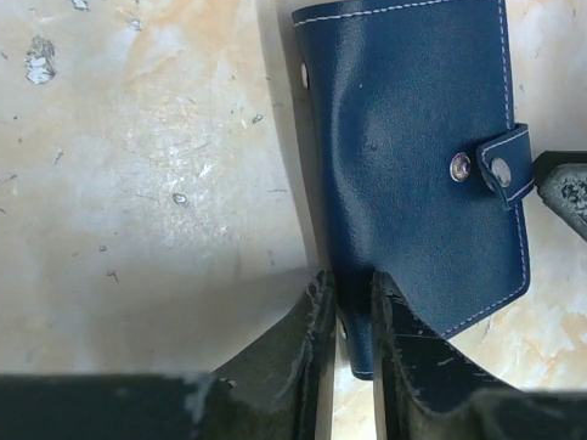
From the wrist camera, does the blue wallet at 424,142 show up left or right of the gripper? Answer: right
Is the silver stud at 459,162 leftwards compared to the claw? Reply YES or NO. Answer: NO.
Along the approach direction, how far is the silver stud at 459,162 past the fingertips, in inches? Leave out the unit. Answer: 1.2
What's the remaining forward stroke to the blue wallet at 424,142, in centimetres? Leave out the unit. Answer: 2.9
